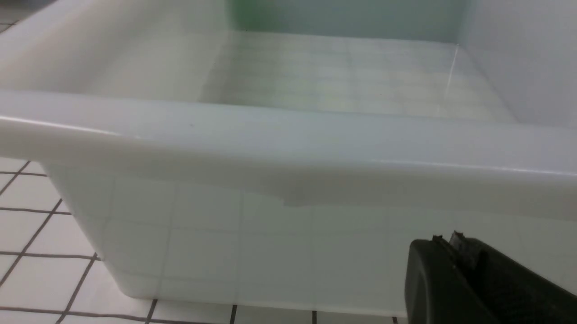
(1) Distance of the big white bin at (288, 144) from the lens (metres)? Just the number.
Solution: 0.135
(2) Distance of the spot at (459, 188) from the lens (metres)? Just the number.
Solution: 0.136
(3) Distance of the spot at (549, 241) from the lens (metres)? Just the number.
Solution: 0.175
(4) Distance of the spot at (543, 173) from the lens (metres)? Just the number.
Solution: 0.136
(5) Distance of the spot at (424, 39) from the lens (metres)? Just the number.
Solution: 0.598
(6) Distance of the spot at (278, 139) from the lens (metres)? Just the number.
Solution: 0.136
